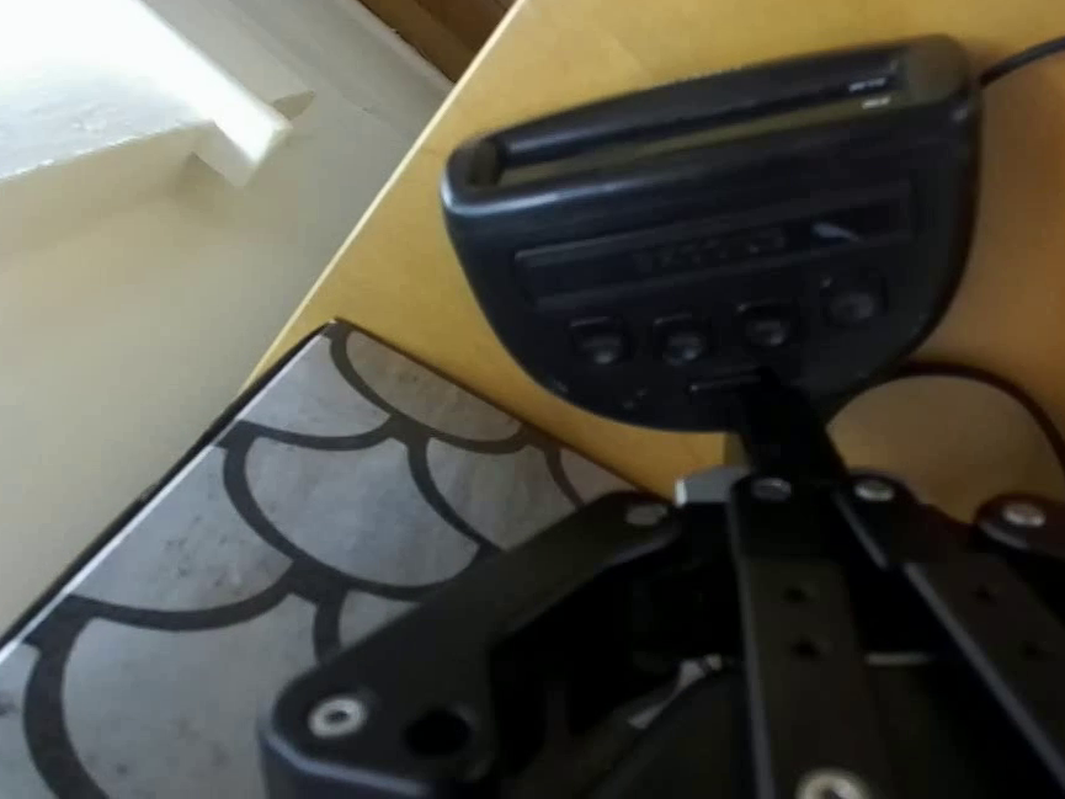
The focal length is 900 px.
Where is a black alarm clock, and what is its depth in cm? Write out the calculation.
Pixel: (711, 224)
Endpoints: (479, 302), (975, 196)
Size in pixels = sqrt((975 - 479)**2 + (302 - 196)**2) = 507 px
True size ~ 8.7 cm
Distance = focal length * true size / size in pixels = 900 * 8.7 / 507 = 15.4 cm
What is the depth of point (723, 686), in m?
0.092
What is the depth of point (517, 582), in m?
0.105
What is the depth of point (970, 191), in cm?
15.0
